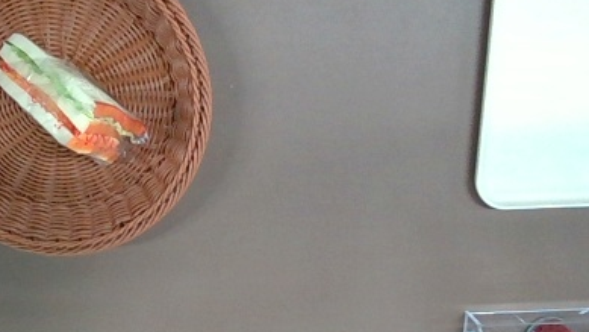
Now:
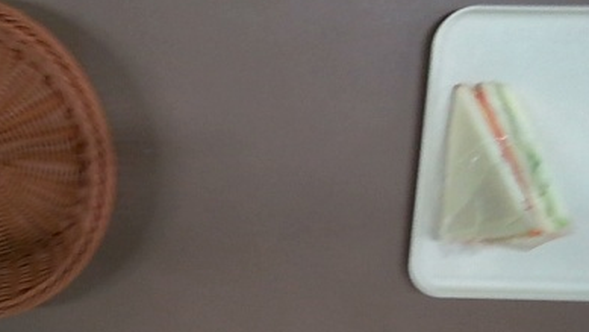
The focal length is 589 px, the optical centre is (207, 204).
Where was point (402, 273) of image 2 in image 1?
[468, 190]
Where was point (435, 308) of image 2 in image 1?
[497, 221]
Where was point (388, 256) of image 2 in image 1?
[455, 175]
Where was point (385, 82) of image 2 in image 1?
[451, 10]
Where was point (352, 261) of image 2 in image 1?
[422, 182]
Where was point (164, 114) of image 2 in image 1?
[247, 49]
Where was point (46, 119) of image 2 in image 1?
[137, 58]
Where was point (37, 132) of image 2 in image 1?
[129, 71]
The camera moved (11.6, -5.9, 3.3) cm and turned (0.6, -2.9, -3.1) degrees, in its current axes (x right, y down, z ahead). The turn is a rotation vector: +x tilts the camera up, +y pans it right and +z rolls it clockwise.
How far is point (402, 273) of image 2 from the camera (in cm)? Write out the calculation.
Match in image 1: (468, 190)
Lens distortion: small
Without the rotation = (468, 190) rotated by (-0.6, 2.9, 3.1) degrees = (505, 211)
Disparity in x = 505 - 402 = 103 px
Pixels from centre = 505 - 207 = 298 px
Depth = (focal length * move right - pixels from centre * move ahead) / disparity = (589 * 11.6 - 298 * 3.3) / 103 = (6832.4 - 983.4) / 103 = 5849 / 103 = 56.8 cm
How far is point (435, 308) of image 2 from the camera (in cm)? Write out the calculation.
Match in image 1: (497, 221)
Lens distortion: small
Without the rotation = (497, 221) rotated by (-0.6, 2.9, 3.1) degrees = (534, 245)
Disparity in x = 534 - 435 = 99 px
Pixels from centre = 534 - 207 = 327 px
Depth = (focal length * move right - pixels from centre * move ahead) / disparity = (589 * 11.6 - 327 * 3.3) / 99 = (6832.4 - 1079.1) / 99 = 5753.3 / 99 = 58.1 cm
